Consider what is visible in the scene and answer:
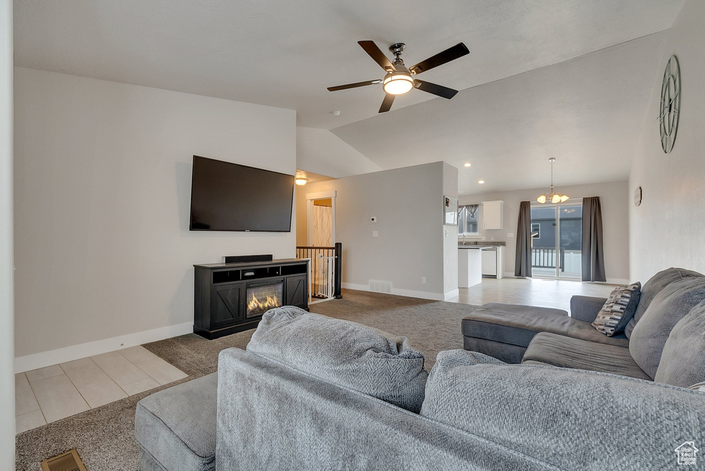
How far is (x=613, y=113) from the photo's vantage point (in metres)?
4.68

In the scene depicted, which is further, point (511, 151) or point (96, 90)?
point (511, 151)

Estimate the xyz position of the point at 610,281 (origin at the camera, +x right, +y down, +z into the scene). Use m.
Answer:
(6.07, 1.09, 7.45)

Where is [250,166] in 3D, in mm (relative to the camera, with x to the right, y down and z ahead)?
(-1310, -878, 4055)

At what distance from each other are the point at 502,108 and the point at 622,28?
79.5 inches

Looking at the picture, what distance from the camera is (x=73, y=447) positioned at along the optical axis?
64.1 inches

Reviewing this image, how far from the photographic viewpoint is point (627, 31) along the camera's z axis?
9.71 ft

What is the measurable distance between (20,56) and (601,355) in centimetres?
449

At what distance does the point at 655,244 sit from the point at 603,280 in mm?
4710

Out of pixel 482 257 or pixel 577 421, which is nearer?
pixel 577 421

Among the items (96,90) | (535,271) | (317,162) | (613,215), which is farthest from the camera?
(535,271)

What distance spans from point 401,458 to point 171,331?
3555 mm

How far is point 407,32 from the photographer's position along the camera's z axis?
112 inches

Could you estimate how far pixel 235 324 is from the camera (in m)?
3.51

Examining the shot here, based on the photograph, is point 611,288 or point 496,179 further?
point 496,179

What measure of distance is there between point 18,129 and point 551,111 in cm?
621

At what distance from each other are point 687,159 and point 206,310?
4.32 metres

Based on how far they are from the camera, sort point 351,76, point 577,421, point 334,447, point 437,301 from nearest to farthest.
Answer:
point 577,421 < point 334,447 < point 351,76 < point 437,301

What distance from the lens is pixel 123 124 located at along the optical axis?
3096mm

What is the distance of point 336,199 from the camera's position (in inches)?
268

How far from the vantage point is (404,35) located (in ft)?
9.47

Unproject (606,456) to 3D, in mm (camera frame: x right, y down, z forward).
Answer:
(326, 283, 406)

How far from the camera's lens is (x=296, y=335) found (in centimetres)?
87
